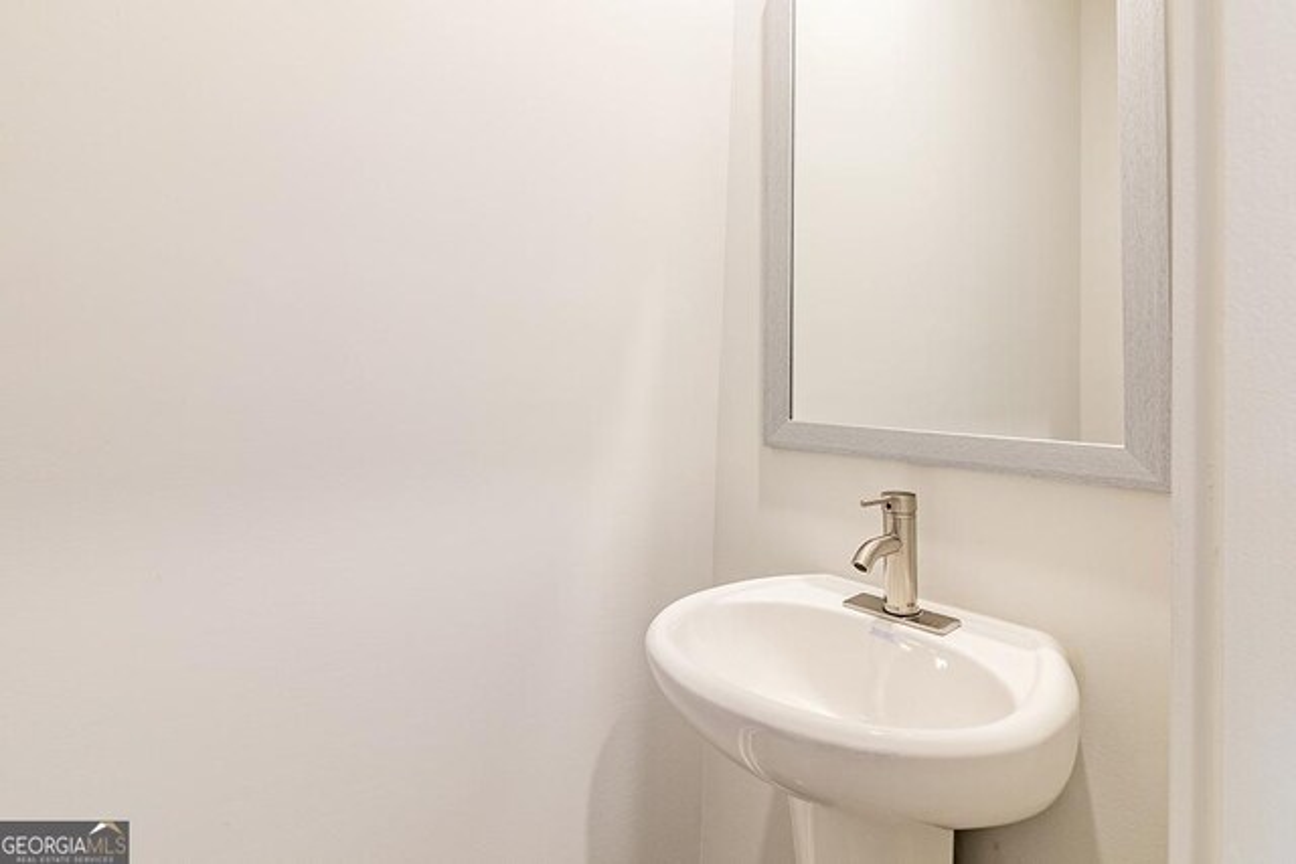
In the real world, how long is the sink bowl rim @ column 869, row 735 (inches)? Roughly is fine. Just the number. 18
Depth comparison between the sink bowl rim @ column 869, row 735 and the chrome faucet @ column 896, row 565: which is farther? chrome faucet
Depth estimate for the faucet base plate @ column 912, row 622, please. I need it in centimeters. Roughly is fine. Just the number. 102
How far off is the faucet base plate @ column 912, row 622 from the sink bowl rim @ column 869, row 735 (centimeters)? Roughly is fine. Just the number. 32
